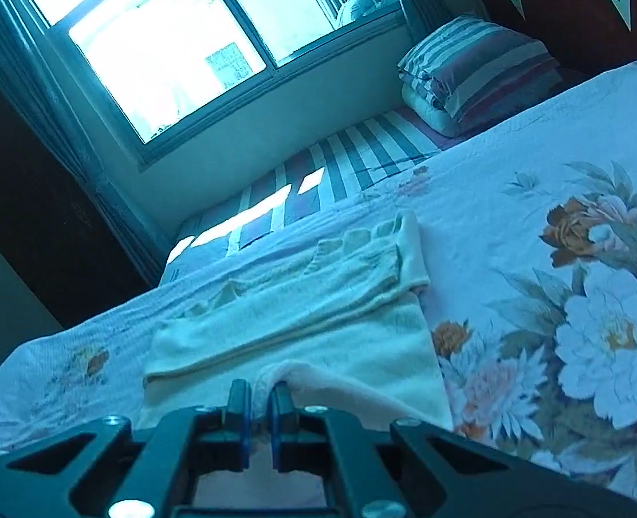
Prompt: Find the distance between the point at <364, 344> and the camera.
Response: ~41.6 cm

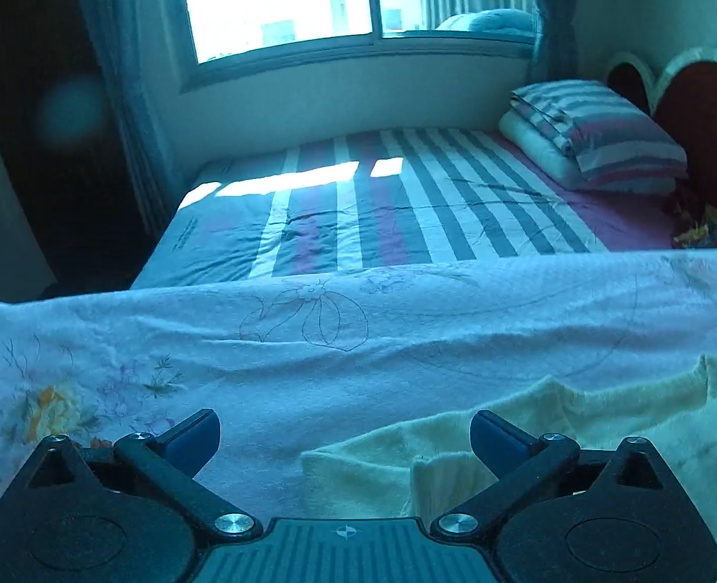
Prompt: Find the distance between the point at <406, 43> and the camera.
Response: ~142.6 cm

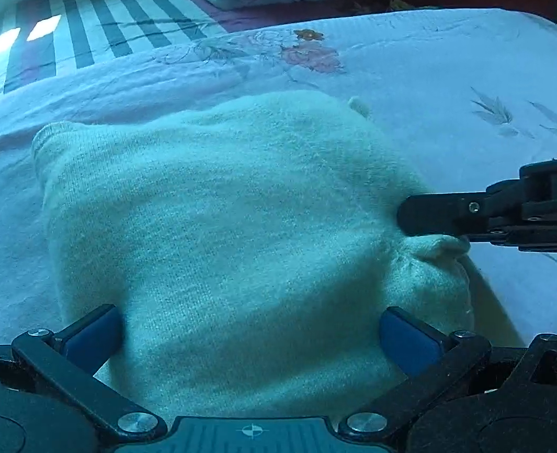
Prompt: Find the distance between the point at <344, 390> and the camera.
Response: ~12.8 cm

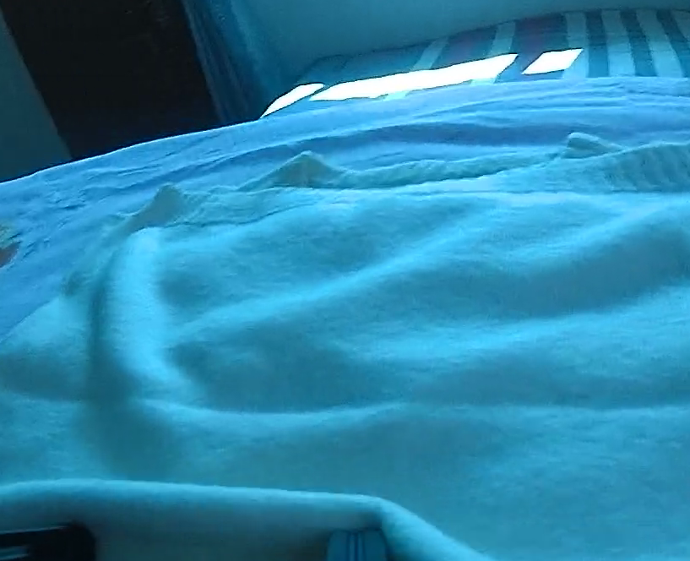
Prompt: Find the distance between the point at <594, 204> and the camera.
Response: ~24.4 cm

